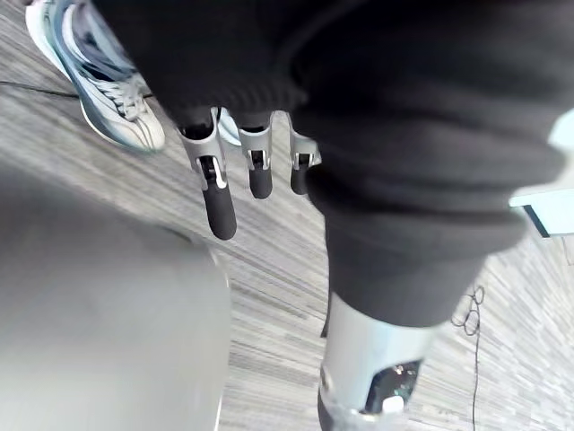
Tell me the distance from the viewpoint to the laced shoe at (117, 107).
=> About 18.6in
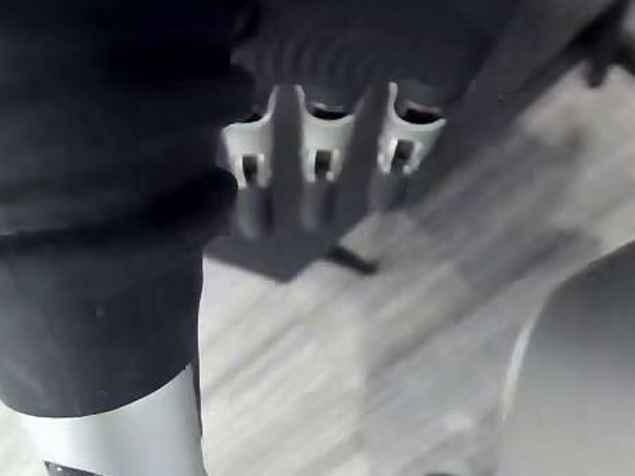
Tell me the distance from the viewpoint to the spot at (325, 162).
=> About 5.4in
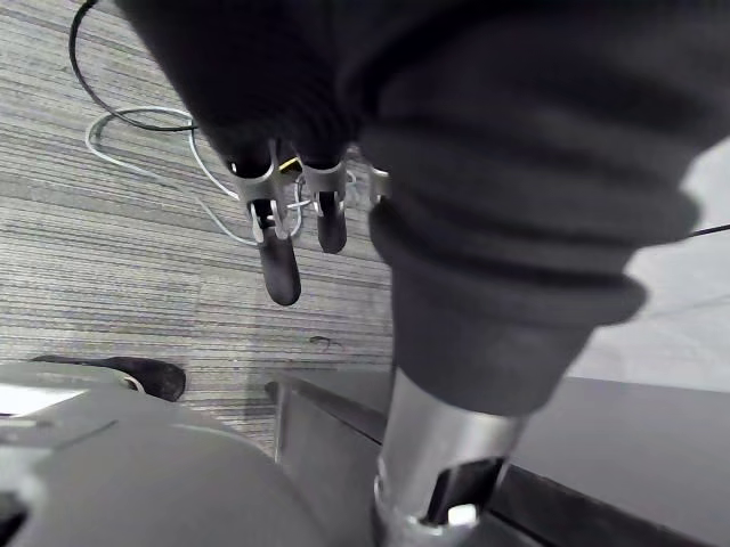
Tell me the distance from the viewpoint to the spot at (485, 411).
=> About 2.7in
